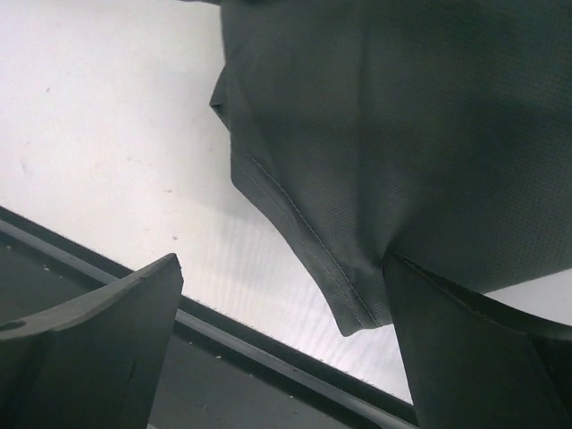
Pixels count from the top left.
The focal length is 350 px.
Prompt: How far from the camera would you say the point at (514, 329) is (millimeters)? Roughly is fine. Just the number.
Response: 69

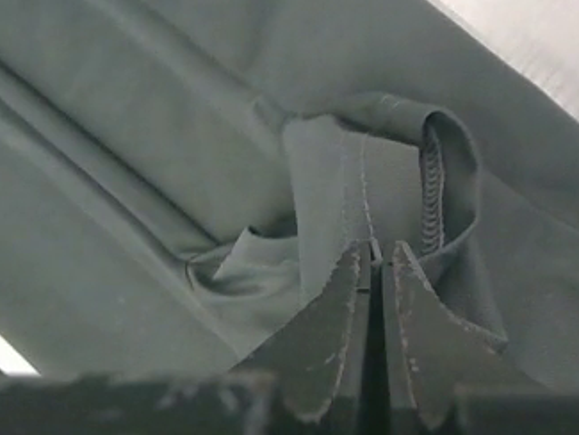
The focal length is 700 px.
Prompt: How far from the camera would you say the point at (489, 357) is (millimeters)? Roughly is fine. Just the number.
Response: 85

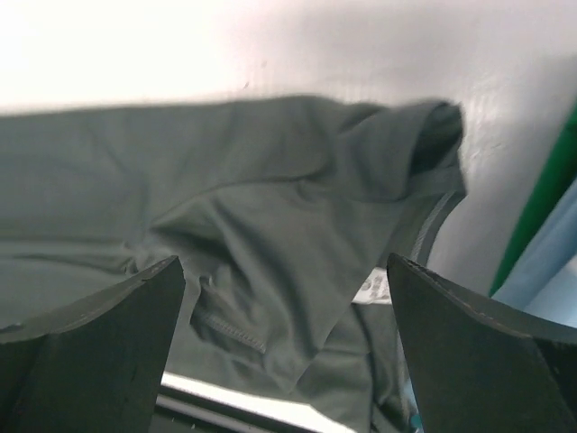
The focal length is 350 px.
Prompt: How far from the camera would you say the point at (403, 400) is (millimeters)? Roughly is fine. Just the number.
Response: 242

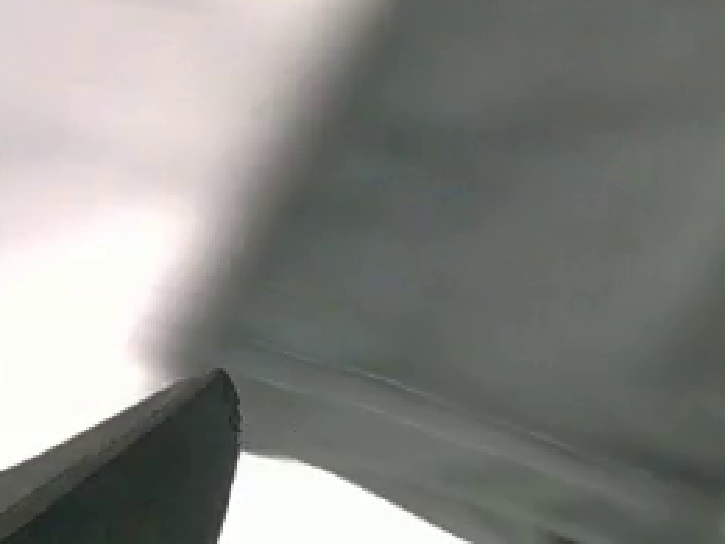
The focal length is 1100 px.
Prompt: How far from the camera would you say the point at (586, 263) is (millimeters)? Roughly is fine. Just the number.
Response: 221

